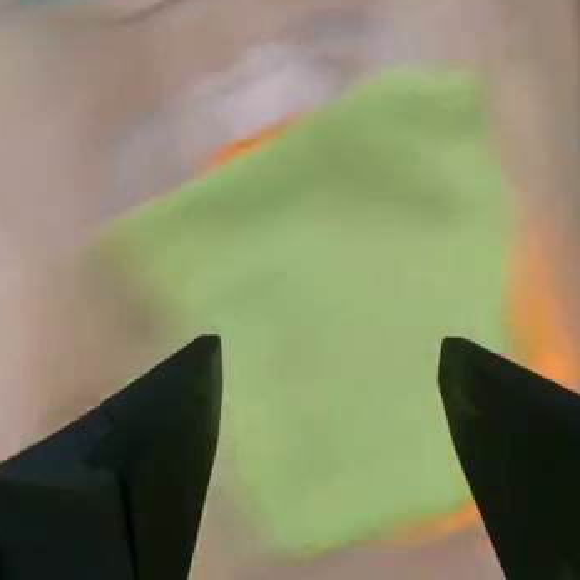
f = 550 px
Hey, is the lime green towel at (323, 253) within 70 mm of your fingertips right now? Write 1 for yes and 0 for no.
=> 0
